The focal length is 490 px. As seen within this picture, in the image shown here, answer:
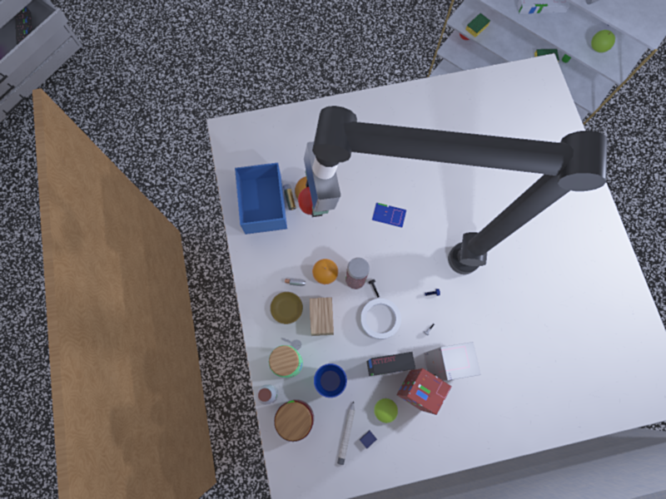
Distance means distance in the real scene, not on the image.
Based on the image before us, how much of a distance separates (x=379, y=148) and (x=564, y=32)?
1490 millimetres

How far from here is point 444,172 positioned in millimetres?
1361

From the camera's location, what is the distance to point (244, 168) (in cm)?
127.5

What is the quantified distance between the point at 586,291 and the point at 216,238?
1528mm

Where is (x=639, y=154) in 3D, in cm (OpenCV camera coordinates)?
(147.7, -45.9, 234.9)

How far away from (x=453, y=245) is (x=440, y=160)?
58.9 centimetres

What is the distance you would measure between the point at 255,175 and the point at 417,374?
670 mm

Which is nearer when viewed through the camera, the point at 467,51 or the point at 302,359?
the point at 302,359

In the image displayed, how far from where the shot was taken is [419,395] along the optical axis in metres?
1.033

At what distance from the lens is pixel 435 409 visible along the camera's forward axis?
3.366ft

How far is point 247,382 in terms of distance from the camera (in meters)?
2.050

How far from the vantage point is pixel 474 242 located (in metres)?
1.118

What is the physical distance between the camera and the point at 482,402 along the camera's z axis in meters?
1.197

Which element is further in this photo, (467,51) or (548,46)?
(467,51)

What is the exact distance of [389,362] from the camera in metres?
1.074

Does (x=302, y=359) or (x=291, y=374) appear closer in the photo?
(x=291, y=374)

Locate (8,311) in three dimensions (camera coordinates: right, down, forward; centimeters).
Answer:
(-141.1, 27.0, 212.2)
